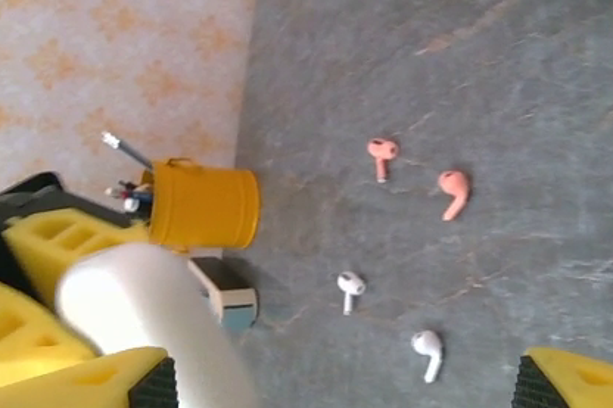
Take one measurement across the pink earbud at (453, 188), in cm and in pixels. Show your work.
Physical size ~ 2.8 cm
Edges: (452, 172), (457, 216)
Size in the image = sqrt((457 - 452)**2 + (216 - 172)**2) = 44 px
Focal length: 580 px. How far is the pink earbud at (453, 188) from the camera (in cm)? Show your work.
Distance = focal length * physical size / size in the image = 580 * 2.8 / 44 = 36.9 cm
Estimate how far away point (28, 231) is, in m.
0.177
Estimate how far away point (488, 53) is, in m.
0.355
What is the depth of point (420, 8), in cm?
42.2
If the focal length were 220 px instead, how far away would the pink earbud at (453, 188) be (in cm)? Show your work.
Distance = focal length * physical size / size in the image = 220 * 2.8 / 44 = 14.0 cm
